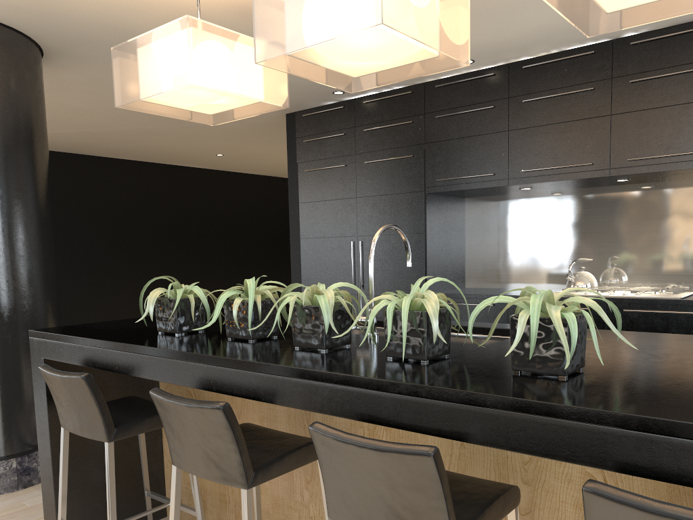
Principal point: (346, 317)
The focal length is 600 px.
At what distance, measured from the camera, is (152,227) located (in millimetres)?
8622

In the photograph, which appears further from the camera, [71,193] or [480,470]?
[71,193]

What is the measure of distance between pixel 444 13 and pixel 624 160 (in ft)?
8.06

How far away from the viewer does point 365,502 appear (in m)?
1.47

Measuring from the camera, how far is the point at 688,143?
370 cm

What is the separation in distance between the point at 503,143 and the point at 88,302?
587 cm

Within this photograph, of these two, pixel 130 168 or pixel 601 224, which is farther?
pixel 130 168

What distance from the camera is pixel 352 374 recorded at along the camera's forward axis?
5.09ft

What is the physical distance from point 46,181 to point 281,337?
2.49 meters

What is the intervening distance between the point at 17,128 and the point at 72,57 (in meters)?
0.80

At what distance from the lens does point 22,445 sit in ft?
11.9

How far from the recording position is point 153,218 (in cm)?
863

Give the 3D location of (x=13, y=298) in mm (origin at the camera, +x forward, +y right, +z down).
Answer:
(3545, -1974, -113)

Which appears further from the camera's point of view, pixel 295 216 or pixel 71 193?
pixel 71 193

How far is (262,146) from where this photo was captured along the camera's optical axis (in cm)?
755

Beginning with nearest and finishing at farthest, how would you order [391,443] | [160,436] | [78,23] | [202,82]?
[391,443] → [202,82] → [160,436] → [78,23]

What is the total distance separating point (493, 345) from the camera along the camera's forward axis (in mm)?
1963

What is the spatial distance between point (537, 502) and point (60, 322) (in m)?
3.37

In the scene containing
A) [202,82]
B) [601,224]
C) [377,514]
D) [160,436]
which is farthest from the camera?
[601,224]

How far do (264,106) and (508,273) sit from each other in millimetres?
3097

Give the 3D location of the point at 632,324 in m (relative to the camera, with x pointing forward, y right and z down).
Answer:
(4.01, 1.92, 0.05)

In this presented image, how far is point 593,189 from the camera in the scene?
473 centimetres

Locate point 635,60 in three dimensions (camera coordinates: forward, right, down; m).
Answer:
(3.84, 1.86, -1.65)
